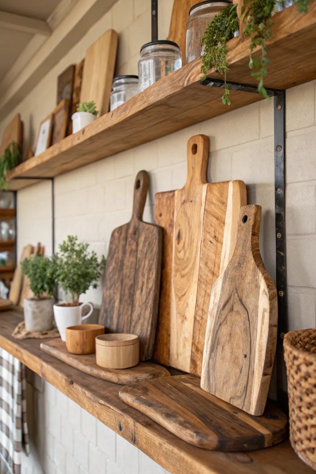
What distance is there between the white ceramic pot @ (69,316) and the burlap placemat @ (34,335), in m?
My estimate is 0.215 metres.
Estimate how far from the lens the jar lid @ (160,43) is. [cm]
It's about 139.7 centimetres away.
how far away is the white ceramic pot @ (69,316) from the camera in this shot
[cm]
171.3 centimetres, roughly.
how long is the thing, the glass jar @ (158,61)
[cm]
around 12.7 centimetres
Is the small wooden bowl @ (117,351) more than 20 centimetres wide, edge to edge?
No.
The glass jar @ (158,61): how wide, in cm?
The glass jar @ (158,61): about 8.3 centimetres.
